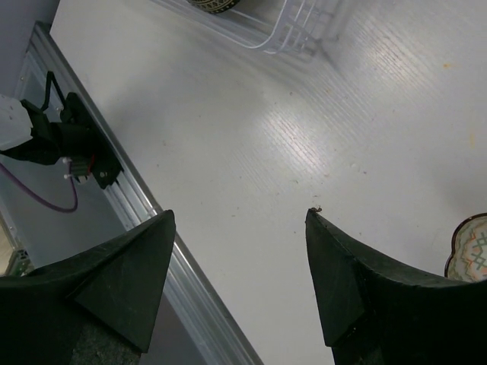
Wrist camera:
the small scalloped patterned bowl seen at (467, 261) horizontal side vs hand - Right.
TCP to the small scalloped patterned bowl seen at (467, 261) along tool axis - 1.4 in.
